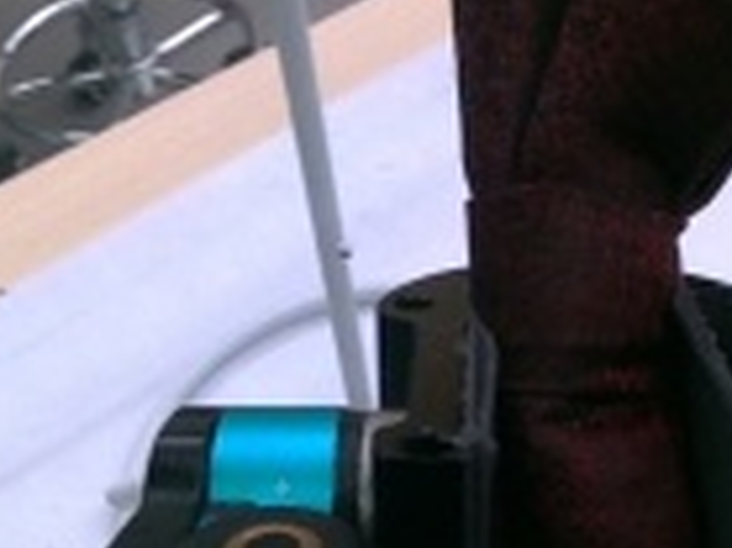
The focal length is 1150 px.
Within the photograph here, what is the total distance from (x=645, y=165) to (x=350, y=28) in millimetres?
388

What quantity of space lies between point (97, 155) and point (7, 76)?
1.284 metres

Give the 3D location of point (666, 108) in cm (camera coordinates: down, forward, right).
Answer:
(-1.3, 9.0, 2.4)

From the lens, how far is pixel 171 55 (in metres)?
1.571

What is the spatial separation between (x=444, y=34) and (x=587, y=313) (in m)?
0.378

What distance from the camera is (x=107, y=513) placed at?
288 millimetres

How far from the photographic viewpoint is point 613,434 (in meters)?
0.090

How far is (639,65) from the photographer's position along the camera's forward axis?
0.088 metres

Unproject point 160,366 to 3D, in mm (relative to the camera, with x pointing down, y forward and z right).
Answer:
(26, 321, -56)

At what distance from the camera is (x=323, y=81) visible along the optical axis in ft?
1.446

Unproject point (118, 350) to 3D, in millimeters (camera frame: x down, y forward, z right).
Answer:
(22, 328, -69)

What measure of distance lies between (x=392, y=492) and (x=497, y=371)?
0.75 inches

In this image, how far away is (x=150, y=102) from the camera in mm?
1518

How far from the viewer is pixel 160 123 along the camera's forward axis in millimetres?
436

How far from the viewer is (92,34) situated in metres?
1.460

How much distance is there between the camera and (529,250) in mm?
93
